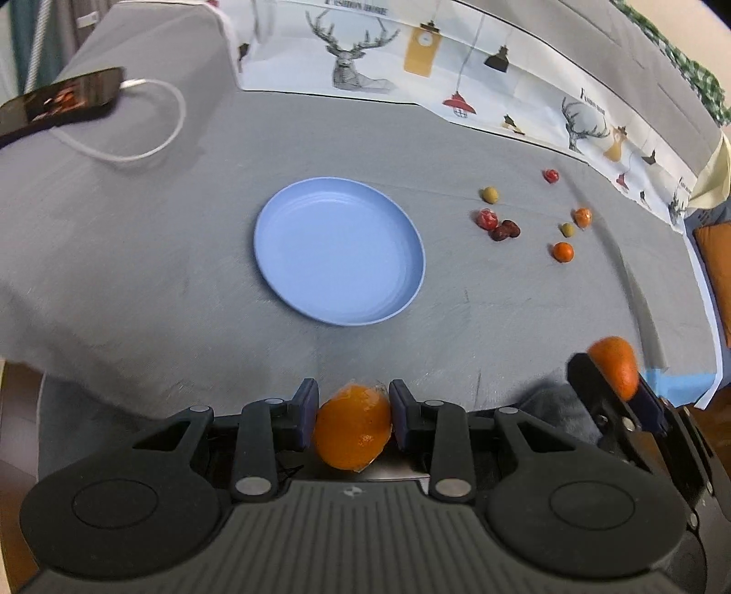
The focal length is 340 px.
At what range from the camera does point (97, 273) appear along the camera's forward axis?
0.675ft

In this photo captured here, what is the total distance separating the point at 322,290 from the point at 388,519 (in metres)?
0.325

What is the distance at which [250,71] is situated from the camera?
0.485 metres

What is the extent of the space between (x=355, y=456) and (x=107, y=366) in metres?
0.195

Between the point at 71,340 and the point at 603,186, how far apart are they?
1.021 metres

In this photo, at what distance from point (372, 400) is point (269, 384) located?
0.207 m

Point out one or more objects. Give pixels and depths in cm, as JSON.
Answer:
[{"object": "small fruits", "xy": [492, 223], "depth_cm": 47.6}, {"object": "orange fruit", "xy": [352, 427], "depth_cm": 13.0}, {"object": "plain grey tablecloth", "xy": [137, 256], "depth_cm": 24.5}, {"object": "white printed cloth", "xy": [411, 60], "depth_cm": 56.6}, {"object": "pale blue plate", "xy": [339, 251], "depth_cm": 39.4}]

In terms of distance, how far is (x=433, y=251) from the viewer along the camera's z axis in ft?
1.441

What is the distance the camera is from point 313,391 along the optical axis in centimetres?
12.8

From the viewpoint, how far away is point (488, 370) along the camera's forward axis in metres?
0.388

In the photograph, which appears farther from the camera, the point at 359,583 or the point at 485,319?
the point at 485,319

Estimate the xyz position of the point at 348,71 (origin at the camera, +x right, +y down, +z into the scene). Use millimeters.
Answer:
(-14, -452, 545)

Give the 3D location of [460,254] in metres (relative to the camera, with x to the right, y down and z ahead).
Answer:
(0.144, -0.070, 0.450)

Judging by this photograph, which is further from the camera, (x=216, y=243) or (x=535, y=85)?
(x=535, y=85)

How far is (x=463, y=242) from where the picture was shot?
46.1 centimetres

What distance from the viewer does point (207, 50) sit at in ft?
1.108

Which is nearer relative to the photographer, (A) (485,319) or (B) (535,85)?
(A) (485,319)

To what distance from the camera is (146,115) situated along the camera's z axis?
245 millimetres
